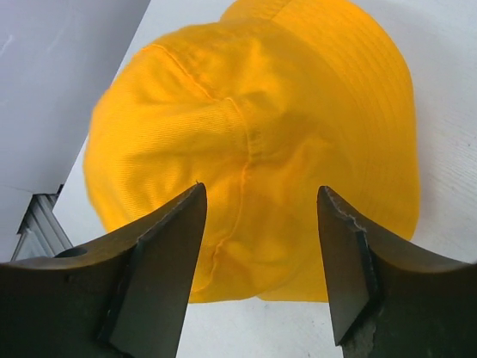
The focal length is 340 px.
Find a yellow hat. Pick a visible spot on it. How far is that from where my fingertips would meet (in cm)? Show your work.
Where the fingertips would meet: at (260, 194), depth ≈ 14.9 cm
Yellow hat: at (270, 103), depth ≈ 16.1 cm
Forward = object depth - fingertip depth = 16.1 - 14.9 = 1.2 cm
Right of the fingertips ≈ 0.4 cm
Down from the fingertips ≈ -4.2 cm
Total distance = √(forward² + right² + down²) = √(1.2² + 0.4² + (-4.2)²) = 4.4 cm
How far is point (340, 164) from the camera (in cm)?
18.9
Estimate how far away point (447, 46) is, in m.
0.318
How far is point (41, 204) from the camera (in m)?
0.671
